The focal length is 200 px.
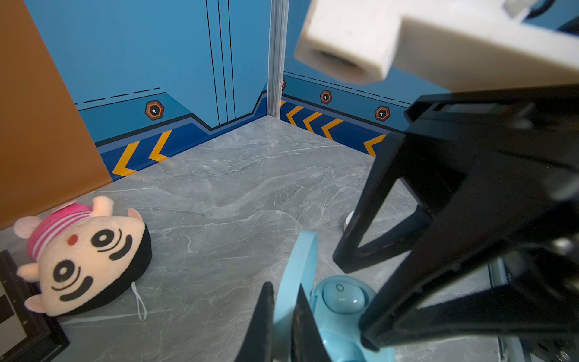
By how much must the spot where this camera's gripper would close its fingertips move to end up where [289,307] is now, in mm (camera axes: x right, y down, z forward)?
(4, -6, -19)

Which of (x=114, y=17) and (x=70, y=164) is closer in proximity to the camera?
(x=114, y=17)

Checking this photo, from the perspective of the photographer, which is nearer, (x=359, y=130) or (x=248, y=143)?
(x=248, y=143)

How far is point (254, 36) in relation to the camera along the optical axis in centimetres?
65.8

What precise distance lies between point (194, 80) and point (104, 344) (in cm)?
53.2

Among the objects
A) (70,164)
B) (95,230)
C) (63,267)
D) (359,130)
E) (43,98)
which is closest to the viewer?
(63,267)

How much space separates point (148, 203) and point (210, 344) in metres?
0.284

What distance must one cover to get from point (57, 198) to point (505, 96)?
628 mm

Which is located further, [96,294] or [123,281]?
[123,281]

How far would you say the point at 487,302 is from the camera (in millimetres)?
79

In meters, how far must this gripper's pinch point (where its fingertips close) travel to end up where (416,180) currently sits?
0.091

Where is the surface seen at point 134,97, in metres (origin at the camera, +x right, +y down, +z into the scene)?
(-0.329, -0.166, 0.452)

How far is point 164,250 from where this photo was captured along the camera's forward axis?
338mm

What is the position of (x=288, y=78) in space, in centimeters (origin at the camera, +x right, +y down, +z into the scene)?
(2.5, -35.3, 77.5)

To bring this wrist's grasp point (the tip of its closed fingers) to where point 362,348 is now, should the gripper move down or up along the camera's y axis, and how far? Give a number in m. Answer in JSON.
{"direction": "down", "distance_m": 0.020}

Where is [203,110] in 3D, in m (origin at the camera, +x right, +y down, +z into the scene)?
(-0.237, -0.187, 0.606)

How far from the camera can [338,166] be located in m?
0.581

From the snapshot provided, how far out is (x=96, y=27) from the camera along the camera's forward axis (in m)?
0.363

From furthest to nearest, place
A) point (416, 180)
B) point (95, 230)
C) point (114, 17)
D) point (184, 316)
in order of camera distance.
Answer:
point (114, 17) → point (184, 316) → point (95, 230) → point (416, 180)

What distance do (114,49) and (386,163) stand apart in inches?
20.80

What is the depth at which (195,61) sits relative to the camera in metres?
0.536

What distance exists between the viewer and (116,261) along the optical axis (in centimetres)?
24.5

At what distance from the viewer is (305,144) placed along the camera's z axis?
0.659 m

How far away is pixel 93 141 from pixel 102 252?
0.297 meters

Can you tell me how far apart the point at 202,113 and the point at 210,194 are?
27.9 centimetres

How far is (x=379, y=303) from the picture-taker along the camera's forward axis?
81mm

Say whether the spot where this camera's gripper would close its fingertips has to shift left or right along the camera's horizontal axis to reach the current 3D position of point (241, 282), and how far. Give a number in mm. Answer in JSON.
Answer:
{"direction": "left", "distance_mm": 62}
